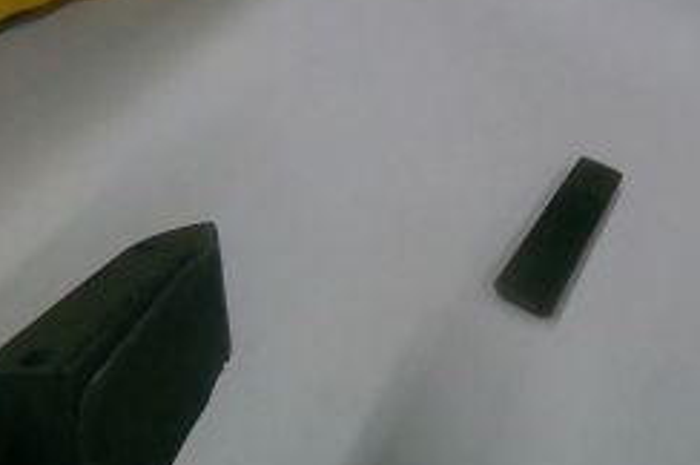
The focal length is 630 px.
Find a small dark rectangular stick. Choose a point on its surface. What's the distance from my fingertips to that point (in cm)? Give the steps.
Where the fingertips would meet: at (492, 251), depth ~ 11.4 cm
Small dark rectangular stick: at (537, 274), depth ~ 18.5 cm
Forward = object depth - fingertip depth = 18.5 - 11.4 = 7.1 cm
Right of the fingertips ~ 2.0 cm
Down from the fingertips ~ 1.2 cm
Total distance = sqrt(forward**2 + right**2 + down**2) = sqrt(7.1**2 + 2.0**2 + 1.2**2) = 7.5 cm
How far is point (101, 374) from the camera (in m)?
0.063
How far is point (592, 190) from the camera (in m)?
0.207
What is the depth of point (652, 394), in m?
0.170
